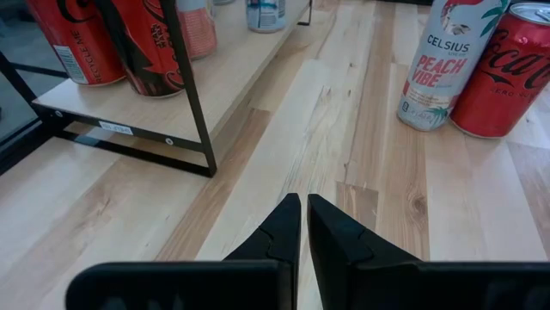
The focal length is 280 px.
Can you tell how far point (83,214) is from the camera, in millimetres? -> 246
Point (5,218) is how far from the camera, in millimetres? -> 243
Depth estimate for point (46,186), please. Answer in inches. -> 10.6
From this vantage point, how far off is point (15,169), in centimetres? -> 28.3
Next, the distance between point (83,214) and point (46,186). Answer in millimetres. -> 61
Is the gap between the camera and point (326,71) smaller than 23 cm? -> no
